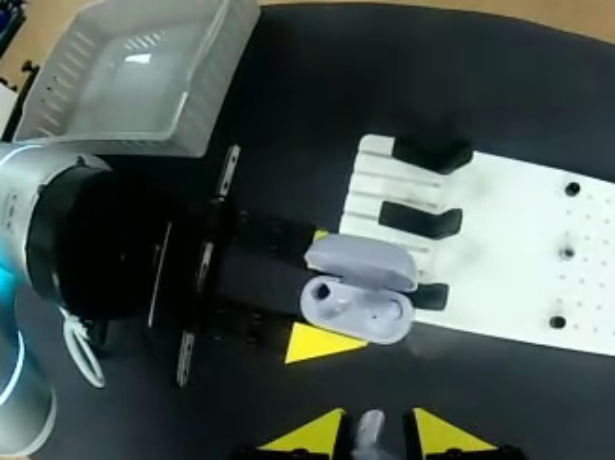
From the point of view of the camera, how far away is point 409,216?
0.307 m

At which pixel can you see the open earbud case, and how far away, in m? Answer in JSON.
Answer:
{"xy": [358, 306], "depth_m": 0.165}

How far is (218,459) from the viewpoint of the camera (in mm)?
333

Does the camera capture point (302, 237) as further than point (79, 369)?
No

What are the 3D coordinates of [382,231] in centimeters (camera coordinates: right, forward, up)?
(6.4, 33.2, -0.1)

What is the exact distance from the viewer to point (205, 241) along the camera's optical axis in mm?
201

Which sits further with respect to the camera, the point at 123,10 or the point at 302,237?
the point at 123,10

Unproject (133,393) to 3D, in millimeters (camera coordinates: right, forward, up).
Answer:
(-199, 376, -169)

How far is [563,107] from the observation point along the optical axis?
1.039 ft

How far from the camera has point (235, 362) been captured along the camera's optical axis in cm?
34.9

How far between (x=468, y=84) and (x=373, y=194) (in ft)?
0.498

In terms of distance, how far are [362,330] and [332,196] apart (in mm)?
211

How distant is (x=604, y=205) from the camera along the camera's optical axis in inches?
10.99

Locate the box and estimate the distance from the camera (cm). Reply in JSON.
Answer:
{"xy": [103, 41], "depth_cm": 53.7}

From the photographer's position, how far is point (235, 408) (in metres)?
0.339

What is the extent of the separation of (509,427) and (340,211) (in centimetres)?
24.2

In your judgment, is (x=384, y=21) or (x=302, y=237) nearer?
(x=302, y=237)

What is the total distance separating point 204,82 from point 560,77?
36.4 cm

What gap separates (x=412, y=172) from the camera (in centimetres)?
33.7
